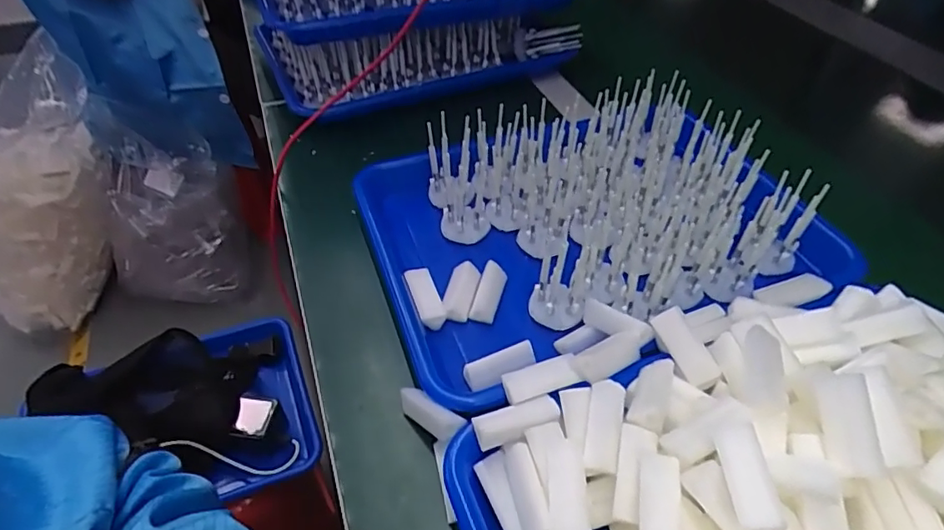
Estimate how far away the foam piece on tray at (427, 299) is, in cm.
38.6
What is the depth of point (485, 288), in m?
0.390
